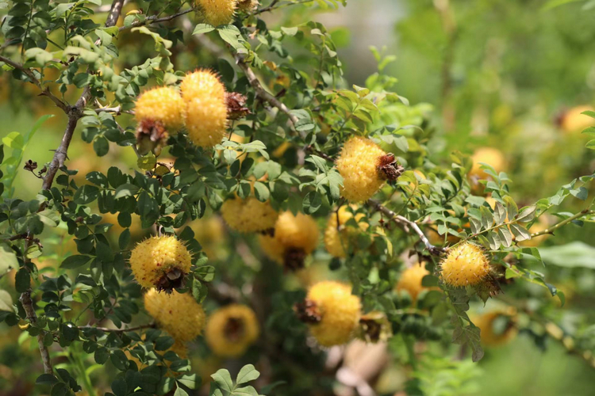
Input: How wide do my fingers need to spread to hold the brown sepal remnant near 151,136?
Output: approximately 1.5cm
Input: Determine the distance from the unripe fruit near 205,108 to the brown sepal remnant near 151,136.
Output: approximately 3.2cm
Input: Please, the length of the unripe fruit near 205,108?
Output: approximately 3.9cm
